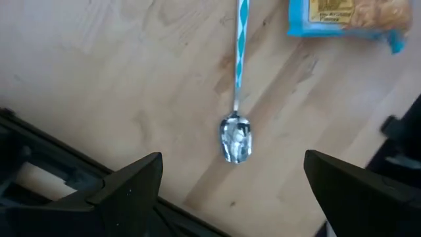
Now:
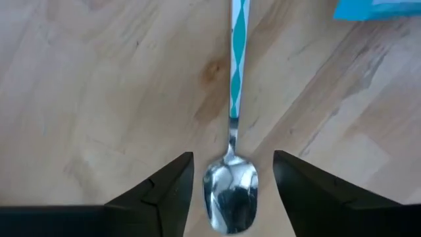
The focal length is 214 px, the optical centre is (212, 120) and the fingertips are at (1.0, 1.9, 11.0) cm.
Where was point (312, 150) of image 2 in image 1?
[282, 115]
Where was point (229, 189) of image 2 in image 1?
[234, 136]
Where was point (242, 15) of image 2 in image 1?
[243, 32]
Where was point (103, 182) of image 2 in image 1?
[156, 129]
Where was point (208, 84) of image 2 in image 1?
[222, 70]
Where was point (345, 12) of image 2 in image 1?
[292, 32]
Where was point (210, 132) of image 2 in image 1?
[222, 99]
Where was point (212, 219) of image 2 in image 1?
[225, 153]
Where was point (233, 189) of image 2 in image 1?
[236, 136]
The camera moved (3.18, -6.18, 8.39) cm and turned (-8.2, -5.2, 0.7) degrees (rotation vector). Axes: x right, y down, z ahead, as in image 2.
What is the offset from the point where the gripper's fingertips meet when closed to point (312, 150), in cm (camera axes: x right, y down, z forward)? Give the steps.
Match in image 1: (282, 115)
Lens distortion: small
With the camera's turn undone = (282, 115) rotated by (8.2, 5.2, -0.7) degrees = (305, 82)
Disparity in y = 82 − 150 = -68 px
Pixels from centre = 82 − 120 = -38 px
Depth = (focal length × move down − pixels from centre × move ahead) ÷ disparity = (214 × (-6.18) − (-38) × 8.39) ÷ (-68) = (-1322.52 − (-318.82)) ÷ (-68) = -1003.7 ÷ (-68) = 14.8 cm
Right of the camera = (x − centre x) × depth ÷ focal length = (312 − 212) × 14.8 ÷ 214 = 6.9 cm
Down from the camera = (y − centre y) × depth ÷ focal length = (150 − 120) × 14.8 ÷ 214 = 2.1 cm
Offset = (right, down, depth) − fingertips = (6.9, 2.1, 14.8) − (1.0, 1.9, 11.0) = (5.9, 0.2, 3.8) cm
Between the fingers? no
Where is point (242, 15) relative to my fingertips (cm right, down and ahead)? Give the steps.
Match in image 1: (243, 32)
Lens distortion: small
With the camera's turn undone = (243, 32) rotated by (8.2, 5.2, -0.7) degrees = (265, -9)
Disparity in y = -9 − 15 = -24 px
Pixels from centre = -9 − 120 = -129 px
Depth = (focal length × move down − pixels from centre × move ahead) ÷ disparity = (214 × (-6.18) − (-129) × 8.39) ÷ (-24) = (-1322.52 − (-1082.31)) ÷ (-24) = -240.21 ÷ (-24) = 10.0 cm
Right of the camera = (x − centre x) × depth ÷ focal length = (242 − 212) × 10.0 ÷ 214 = 1.4 cm
Down from the camera = (y − centre y) × depth ÷ focal length = (15 − 120) × 10.0 ÷ 214 = -4.9 cm
Offset = (right, down, depth) − fingertips = (1.4, -4.9, 10.0) − (1.0, 1.9, 11.0) = (0.4, -6.8, -1.0) cm
Between the fingers? no
